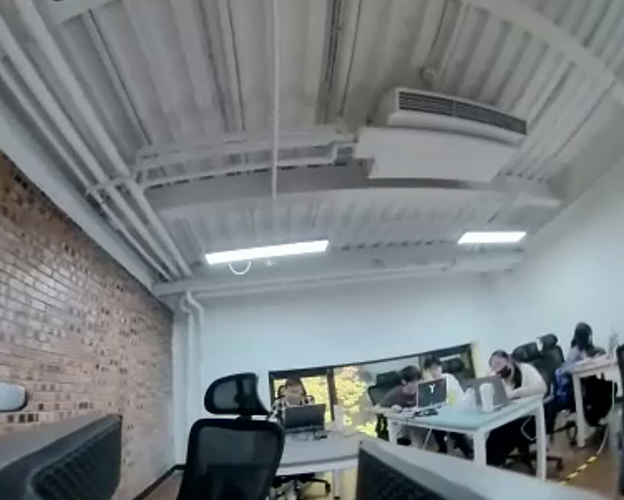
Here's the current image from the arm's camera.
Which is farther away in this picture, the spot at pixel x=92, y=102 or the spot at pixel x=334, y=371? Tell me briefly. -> My answer is the spot at pixel x=334, y=371.
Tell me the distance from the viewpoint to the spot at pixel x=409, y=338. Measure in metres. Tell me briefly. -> Depth: 3.74 meters.
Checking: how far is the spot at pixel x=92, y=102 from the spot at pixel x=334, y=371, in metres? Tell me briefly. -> About 3.96 meters.
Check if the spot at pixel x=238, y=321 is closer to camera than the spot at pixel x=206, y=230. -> No
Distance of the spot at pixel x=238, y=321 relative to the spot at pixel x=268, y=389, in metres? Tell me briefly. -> Approximately 1.04 meters.
